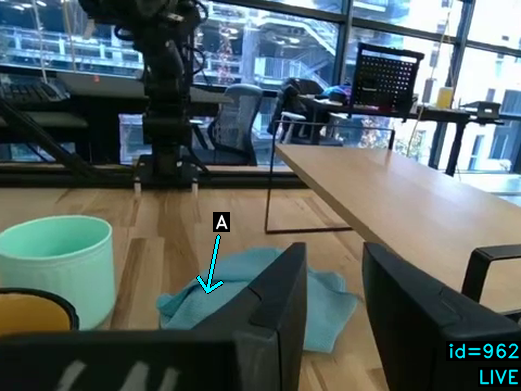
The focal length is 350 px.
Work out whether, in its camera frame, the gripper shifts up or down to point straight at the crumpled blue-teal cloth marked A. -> Down.
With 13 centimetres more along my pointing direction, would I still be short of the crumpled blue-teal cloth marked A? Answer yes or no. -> Yes.
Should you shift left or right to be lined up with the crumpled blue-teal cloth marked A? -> Left.
